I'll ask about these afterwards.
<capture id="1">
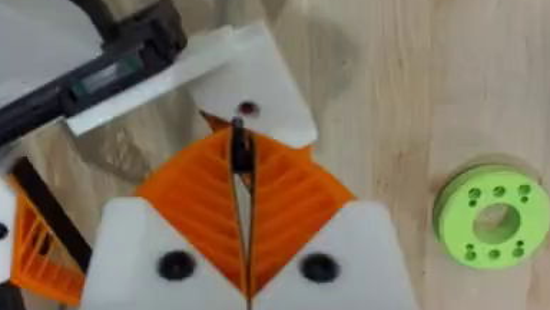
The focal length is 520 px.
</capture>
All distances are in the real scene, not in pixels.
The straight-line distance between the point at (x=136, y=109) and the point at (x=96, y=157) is 0.053 metres.
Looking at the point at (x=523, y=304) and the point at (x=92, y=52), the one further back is the point at (x=523, y=304).
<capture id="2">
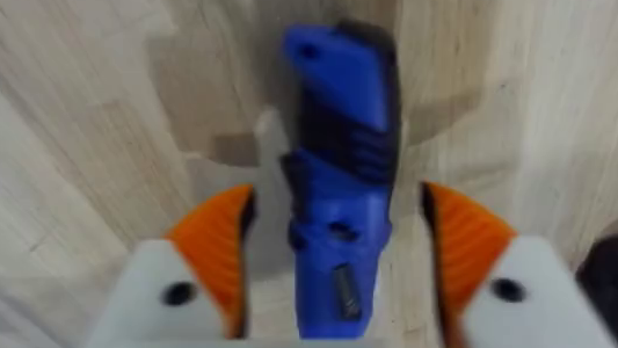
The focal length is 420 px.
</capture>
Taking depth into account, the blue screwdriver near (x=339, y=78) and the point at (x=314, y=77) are 0.010 metres apart.
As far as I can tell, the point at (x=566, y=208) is 0.281 metres from the camera.
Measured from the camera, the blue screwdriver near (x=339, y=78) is 0.175 metres away.
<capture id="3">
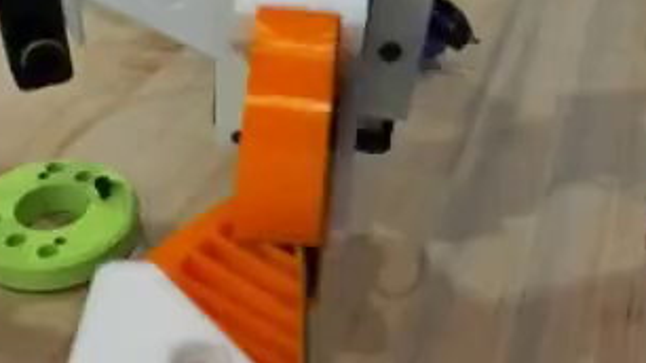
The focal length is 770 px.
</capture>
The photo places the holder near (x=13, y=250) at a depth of 0.373 metres.
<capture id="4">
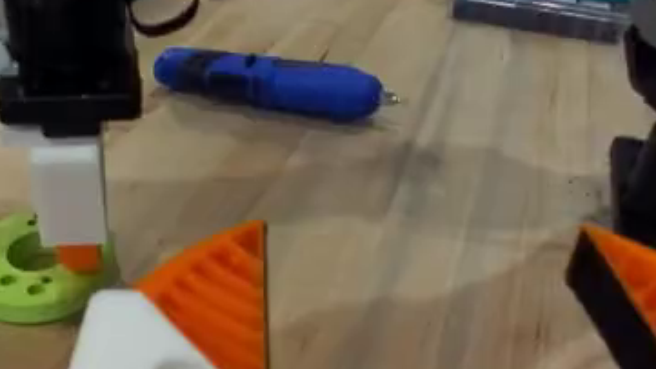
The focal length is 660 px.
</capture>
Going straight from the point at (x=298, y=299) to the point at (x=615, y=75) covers 0.465 metres.
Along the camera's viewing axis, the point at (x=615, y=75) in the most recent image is 0.703 metres out.
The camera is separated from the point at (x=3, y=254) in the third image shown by 0.371 metres.
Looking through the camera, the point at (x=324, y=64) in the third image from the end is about 0.175 metres away.
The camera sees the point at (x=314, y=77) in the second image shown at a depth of 0.178 metres.
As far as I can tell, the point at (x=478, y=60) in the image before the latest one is 0.590 metres from the camera.
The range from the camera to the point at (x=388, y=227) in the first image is 0.156 metres.
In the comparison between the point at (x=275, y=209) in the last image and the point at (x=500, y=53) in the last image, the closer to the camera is the point at (x=275, y=209) in the last image.
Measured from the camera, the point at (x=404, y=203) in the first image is 0.446 metres away.
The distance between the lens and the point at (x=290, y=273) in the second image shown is 0.288 metres.
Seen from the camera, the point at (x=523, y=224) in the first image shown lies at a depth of 0.437 metres.
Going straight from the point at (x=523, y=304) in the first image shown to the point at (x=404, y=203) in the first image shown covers 0.156 metres.
